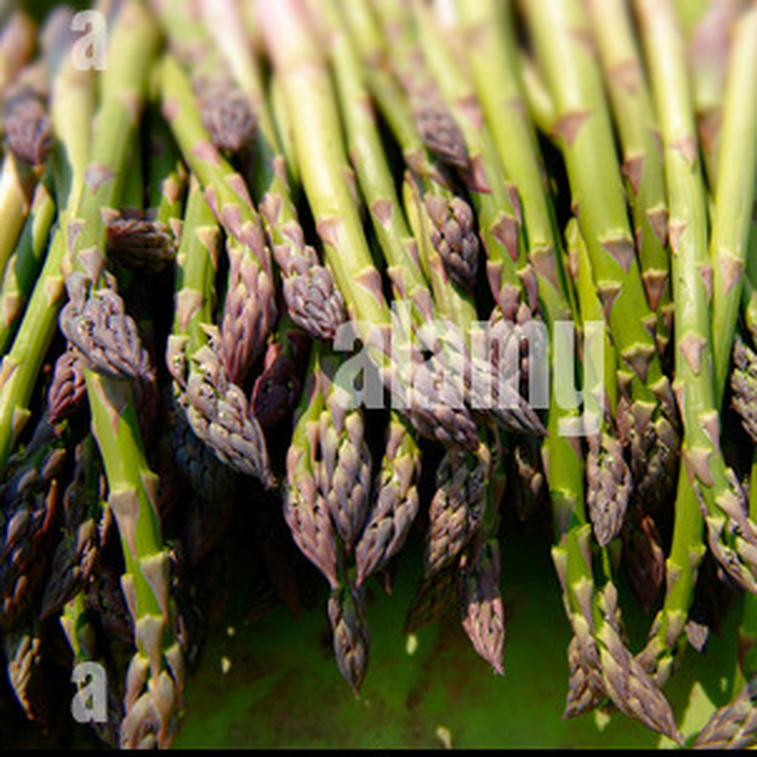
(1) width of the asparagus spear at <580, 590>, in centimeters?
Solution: ~1.1 centimeters
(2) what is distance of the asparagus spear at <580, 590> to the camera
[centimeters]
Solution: ~31.1 centimeters
